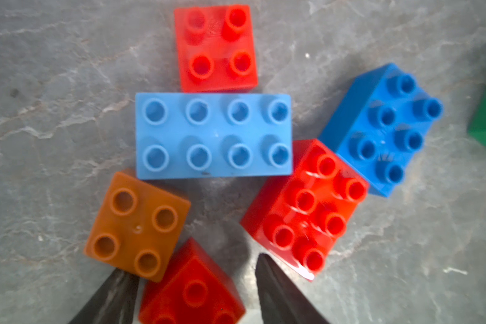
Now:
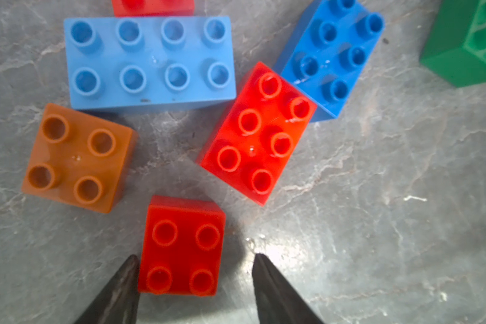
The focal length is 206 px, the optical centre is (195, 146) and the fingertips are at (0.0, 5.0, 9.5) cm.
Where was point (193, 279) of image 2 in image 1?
out of view
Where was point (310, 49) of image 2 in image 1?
[366, 129]
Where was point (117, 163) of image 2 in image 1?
[175, 237]
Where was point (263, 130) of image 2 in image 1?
[317, 208]
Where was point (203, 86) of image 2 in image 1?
[263, 165]
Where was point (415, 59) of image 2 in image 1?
[463, 129]
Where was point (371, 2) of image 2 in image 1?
[421, 72]
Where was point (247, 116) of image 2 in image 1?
[303, 195]
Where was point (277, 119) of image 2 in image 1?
[330, 197]
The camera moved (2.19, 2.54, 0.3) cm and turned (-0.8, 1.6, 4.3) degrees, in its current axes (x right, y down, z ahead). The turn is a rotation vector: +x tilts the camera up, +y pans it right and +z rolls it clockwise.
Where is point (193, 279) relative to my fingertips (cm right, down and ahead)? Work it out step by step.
Same point in image 1: out of view, so can't triangulate
Depth by eye ≈ 7.8 cm
Right of the camera ≈ -0.1 cm
Down from the camera ≈ 4.8 cm
Offset = (right, down, depth) - fingertips = (-0.1, 4.8, 7.8) - (0.0, 5.0, 9.5) = (-0.1, -0.2, -1.7) cm
Between the fingers? maybe
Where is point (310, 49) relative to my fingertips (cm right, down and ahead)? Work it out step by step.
Same point in image 1: (366, 129)
Lens distortion: small
Without the rotation = (366, 129) rotated by (0.8, -1.6, -4.3) degrees = (355, 114)
Parallax in y = 114 - 49 = 65 px
Pixels from centre = 114 - 146 = -32 px
Depth = (focal length · move down - pixels from centre · move ahead) / parallax = (206 · 2.54 - (-32) · 0.3) / 65 = (523.24 - (-9.6)) / 65 = 532.84 / 65 = 8.2 cm
Right of the camera ≈ 4.5 cm
Down from the camera ≈ -3.6 cm
Offset = (right, down, depth) - fingertips = (4.5, -3.6, 8.2) - (0.0, 5.0, 9.5) = (4.5, -8.6, -1.3) cm
Between the fingers? no
